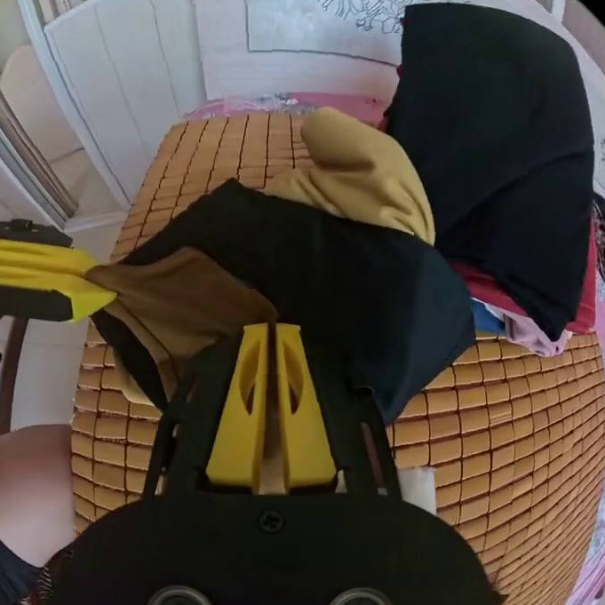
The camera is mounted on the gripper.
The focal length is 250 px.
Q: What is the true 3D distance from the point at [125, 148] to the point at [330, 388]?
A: About 112.3 cm.
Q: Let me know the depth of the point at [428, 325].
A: About 18.1 cm.
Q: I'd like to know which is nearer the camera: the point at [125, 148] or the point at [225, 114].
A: The point at [225, 114].
